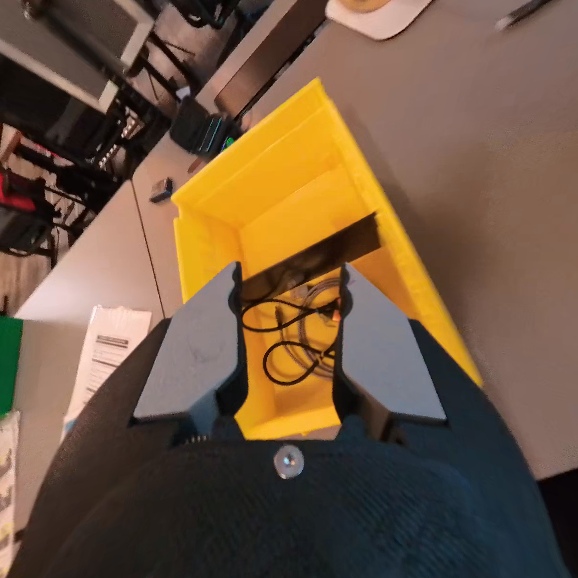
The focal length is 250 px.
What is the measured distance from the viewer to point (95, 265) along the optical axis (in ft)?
1.97

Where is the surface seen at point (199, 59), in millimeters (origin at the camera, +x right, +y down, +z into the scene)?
(-760, -1950, 2109)

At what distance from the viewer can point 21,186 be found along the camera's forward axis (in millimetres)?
1800

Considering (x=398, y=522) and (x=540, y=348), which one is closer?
(x=398, y=522)

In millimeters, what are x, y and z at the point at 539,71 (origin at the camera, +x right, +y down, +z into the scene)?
(238, -207, 233)

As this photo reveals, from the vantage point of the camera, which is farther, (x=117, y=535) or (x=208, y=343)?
(x=208, y=343)

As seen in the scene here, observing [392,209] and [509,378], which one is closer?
[509,378]

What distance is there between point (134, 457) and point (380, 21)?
0.51m

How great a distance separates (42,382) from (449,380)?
86.4 cm

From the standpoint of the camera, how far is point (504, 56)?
250 millimetres

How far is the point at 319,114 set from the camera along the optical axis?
0.25 meters

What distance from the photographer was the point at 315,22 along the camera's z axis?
0.40 m

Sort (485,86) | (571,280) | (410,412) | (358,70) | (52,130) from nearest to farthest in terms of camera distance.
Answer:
1. (410,412)
2. (571,280)
3. (485,86)
4. (358,70)
5. (52,130)

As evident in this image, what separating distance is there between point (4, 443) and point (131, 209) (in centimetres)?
67.0

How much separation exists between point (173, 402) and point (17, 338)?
3.313 ft

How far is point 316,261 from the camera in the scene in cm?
25.1

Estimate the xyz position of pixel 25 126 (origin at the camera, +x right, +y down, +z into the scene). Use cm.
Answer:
(-155.1, -96.1, 148.4)

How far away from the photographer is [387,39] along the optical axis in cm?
32.5

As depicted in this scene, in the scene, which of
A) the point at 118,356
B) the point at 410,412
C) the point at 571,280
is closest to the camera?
the point at 410,412

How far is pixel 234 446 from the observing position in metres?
0.05

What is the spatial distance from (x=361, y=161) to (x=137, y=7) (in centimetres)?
63.9

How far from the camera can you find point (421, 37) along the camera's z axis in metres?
0.30

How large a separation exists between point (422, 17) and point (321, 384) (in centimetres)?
46.2
